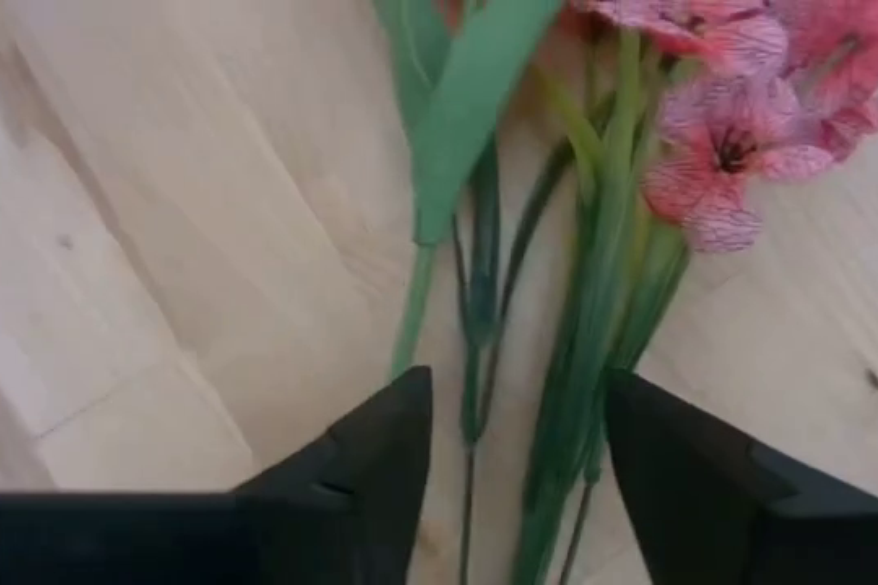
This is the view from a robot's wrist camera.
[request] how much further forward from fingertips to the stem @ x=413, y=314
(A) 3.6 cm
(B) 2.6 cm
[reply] A
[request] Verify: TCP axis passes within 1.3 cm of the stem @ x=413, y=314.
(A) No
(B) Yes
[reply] A
